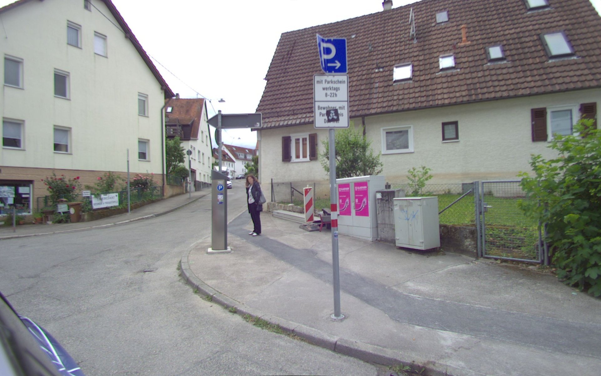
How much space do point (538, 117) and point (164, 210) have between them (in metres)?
17.5

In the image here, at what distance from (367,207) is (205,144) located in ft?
131

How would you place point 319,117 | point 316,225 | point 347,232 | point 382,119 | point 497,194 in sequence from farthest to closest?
point 382,119 → point 497,194 → point 316,225 → point 347,232 → point 319,117

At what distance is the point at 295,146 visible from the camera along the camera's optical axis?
46.9 ft

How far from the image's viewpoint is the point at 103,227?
12.8 meters

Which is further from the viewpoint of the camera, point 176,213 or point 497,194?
point 176,213

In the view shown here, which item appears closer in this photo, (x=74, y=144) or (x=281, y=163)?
(x=281, y=163)

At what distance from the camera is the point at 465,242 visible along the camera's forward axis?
6.13 metres

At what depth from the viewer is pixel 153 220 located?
15052mm

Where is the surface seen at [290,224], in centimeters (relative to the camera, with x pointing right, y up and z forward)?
(-20, -126, 1072)

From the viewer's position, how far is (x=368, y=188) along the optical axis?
24.6 feet

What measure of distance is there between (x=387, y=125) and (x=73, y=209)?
1433cm

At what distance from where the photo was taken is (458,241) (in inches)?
245

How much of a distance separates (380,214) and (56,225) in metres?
14.9

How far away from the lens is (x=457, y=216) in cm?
802

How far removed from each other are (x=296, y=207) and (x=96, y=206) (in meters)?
9.65

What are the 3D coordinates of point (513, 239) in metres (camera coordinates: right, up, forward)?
(4.60, -1.07, 6.62)

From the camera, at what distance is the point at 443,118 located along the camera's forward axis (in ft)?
39.0

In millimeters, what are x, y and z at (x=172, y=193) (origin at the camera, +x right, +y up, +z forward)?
(-9711, -534, 24613)

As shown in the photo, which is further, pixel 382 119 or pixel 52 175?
pixel 52 175

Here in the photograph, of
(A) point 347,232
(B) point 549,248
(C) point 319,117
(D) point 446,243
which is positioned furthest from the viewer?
(A) point 347,232

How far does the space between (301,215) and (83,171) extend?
46.5ft

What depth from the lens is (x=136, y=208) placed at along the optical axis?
57.1 ft
